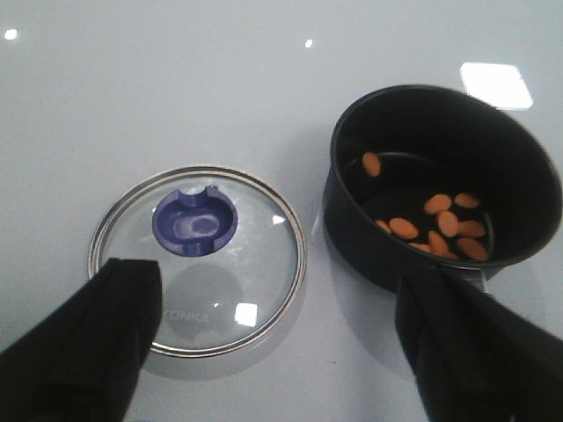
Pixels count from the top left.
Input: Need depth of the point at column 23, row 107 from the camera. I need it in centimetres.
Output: 43.6cm
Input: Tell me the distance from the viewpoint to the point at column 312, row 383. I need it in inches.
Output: 12.3in
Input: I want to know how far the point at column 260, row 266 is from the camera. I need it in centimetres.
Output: 36.2cm
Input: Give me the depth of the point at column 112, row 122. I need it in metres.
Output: 0.434m
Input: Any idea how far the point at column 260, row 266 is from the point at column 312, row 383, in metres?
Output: 0.099m
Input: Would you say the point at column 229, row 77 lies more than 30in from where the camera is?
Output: no
